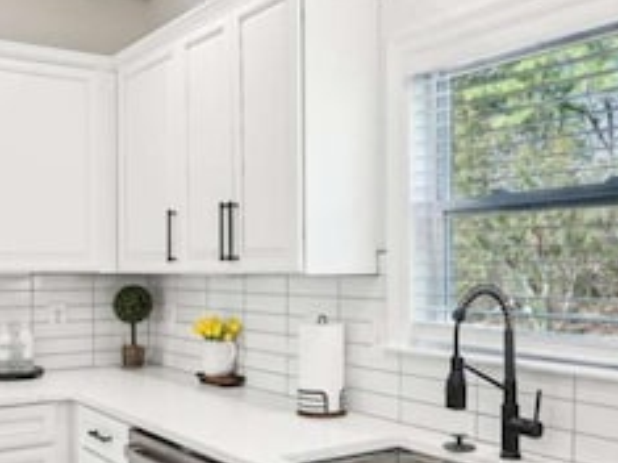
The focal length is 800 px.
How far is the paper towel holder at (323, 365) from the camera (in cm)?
263.7
